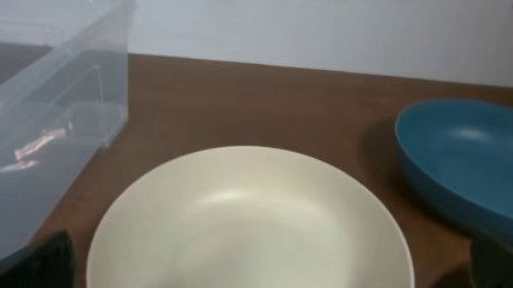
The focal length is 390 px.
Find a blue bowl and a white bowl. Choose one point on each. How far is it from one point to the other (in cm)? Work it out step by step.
Blue bowl: pixel (505, 171), depth ≈ 41.7 cm
White bowl: pixel (248, 240), depth ≈ 31.1 cm
Difference across the image ≈ 27.3 cm
Depth difference = 41.7 − 31.1 = 10.6 cm
Straight-line distance = √(difference across the image² + depth difference²) = √(27.3² + 10.6²) = 29.3 cm
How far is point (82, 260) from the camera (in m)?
0.285
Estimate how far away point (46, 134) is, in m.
0.281
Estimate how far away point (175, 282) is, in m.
0.275
